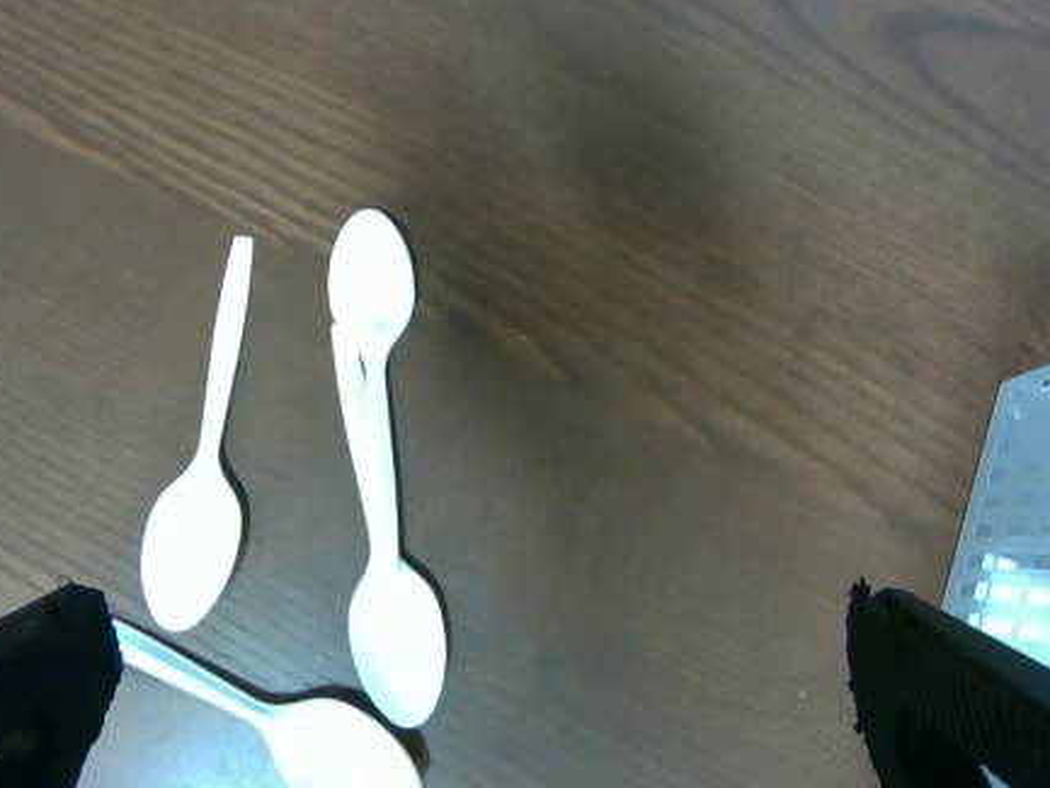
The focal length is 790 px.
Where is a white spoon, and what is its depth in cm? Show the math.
Location: (396, 607)
Edges: (362, 212), (405, 727)
Span in pixels = √((405 - 362)² + (727 - 212)²) = 517 px
Real span ≈ 21.9 cm
Distance = focal length · real span / span in pixels = 790 · 21.9 / 517 = 33.5 cm
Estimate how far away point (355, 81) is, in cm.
38.3
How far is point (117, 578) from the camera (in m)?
0.322
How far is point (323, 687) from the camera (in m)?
0.319
